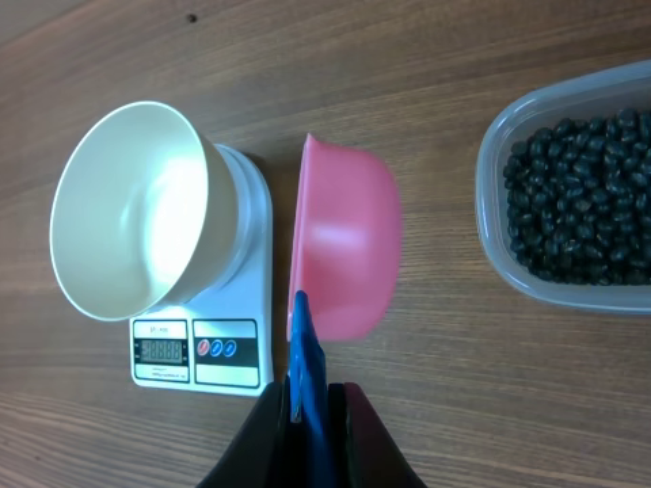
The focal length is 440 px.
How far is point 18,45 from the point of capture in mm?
628

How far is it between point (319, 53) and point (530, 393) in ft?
1.04

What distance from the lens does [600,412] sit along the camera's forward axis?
26.4cm

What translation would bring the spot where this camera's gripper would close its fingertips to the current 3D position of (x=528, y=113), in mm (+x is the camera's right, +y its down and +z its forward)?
(113, -106, 147)

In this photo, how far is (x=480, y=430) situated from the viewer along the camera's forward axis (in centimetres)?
29.1

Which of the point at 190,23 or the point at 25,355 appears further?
the point at 25,355

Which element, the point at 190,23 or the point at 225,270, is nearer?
the point at 225,270

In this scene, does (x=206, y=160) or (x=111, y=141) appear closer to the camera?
(x=206, y=160)

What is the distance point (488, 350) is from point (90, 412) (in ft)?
1.31

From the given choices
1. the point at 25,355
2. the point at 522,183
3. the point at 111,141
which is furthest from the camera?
the point at 25,355

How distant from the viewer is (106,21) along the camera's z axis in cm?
54.2

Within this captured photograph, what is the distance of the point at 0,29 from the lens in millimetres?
622

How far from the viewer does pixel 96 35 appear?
54.6 centimetres

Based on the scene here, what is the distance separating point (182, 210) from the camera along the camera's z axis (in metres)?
0.38

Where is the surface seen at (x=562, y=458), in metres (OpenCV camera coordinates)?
(0.144, 0.131, 0.269)

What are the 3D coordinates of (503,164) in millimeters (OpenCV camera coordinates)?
(103, -46, 257)

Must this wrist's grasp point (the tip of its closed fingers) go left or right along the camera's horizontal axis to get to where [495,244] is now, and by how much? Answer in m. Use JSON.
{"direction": "right", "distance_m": 0.093}

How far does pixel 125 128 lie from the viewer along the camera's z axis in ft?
1.16

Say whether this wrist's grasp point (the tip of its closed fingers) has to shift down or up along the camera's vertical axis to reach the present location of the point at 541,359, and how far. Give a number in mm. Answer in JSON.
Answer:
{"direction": "down", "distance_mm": 39}

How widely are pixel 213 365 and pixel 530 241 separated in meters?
0.26

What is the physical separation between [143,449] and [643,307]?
41.6cm

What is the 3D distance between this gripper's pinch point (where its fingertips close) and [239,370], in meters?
0.28

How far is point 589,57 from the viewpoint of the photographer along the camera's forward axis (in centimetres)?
29.7

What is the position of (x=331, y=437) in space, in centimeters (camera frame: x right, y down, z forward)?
(0.1, 3.4, 7.7)

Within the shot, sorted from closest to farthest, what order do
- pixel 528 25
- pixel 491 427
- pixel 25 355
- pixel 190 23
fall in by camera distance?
1. pixel 491 427
2. pixel 528 25
3. pixel 190 23
4. pixel 25 355

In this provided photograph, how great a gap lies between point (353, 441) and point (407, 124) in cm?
31.0

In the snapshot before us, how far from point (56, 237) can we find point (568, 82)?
379mm
